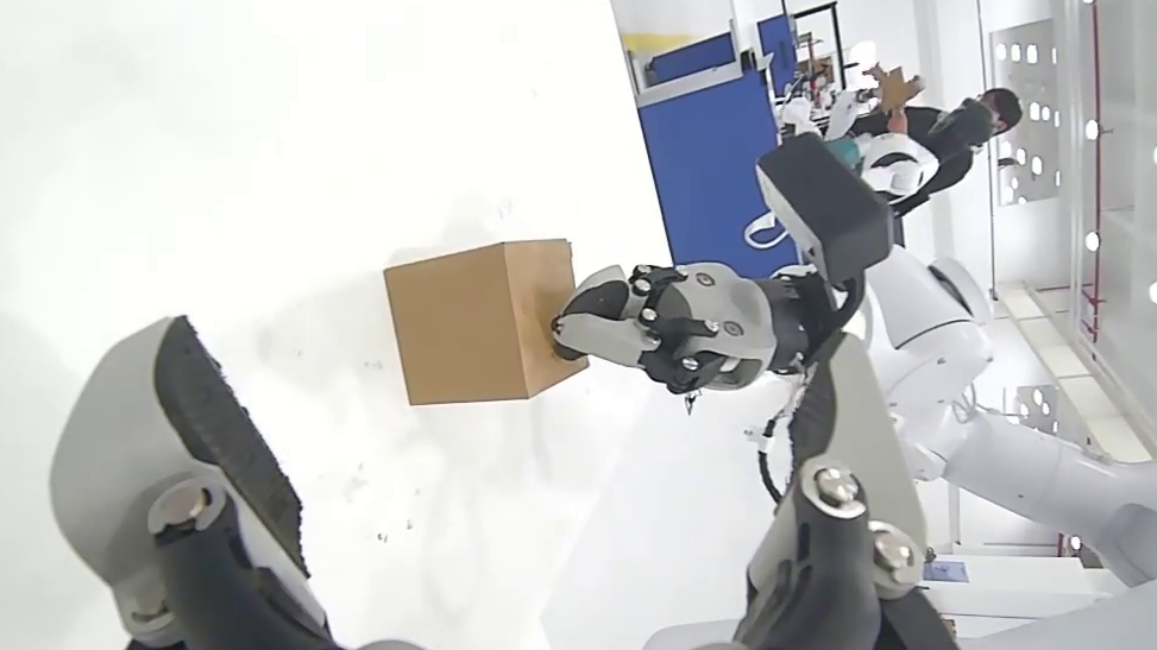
Q1. Quick check: width of the cardboard at x=472, y=316, in centimeters?
A1. The width of the cardboard at x=472, y=316 is 9.1 centimetres.

Q2. what depth is the cardboard at x=472, y=316 at
(Unit: centimeters)
A2. The cardboard at x=472, y=316 has a depth from the camera of 29.8 centimetres.

